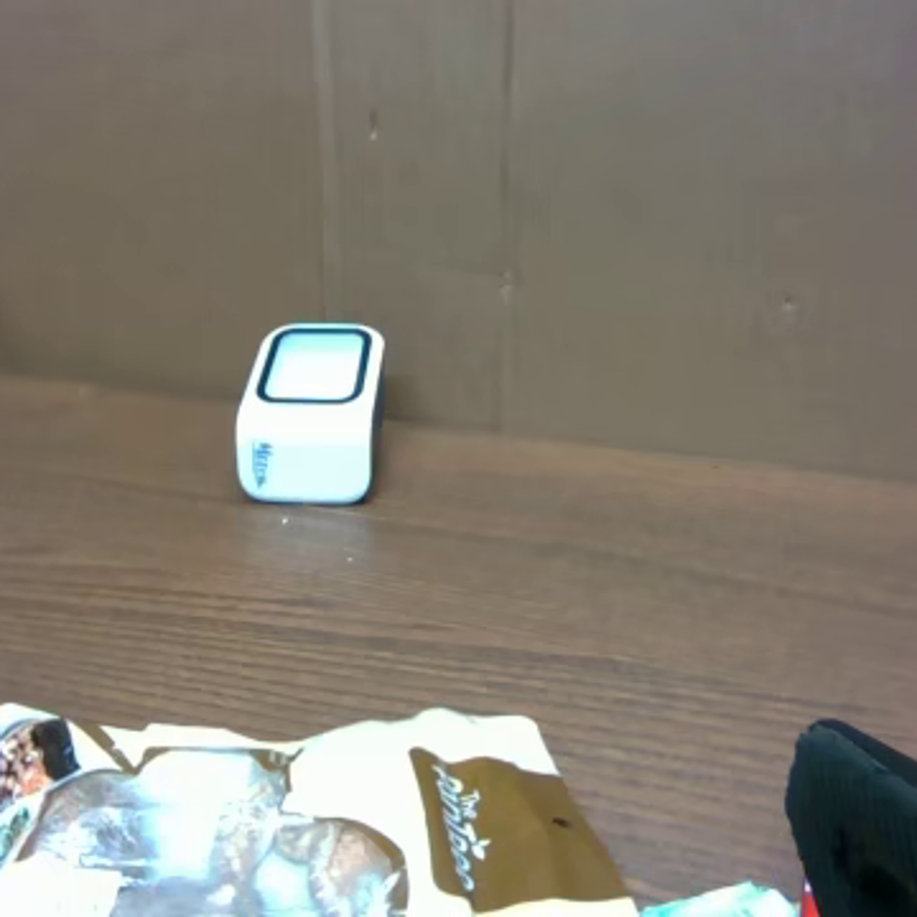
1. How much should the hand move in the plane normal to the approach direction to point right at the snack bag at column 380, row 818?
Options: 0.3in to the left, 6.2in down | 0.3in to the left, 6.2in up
0.3in to the left, 6.2in down
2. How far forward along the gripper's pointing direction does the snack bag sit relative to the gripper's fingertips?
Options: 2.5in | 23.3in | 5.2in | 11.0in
5.2in
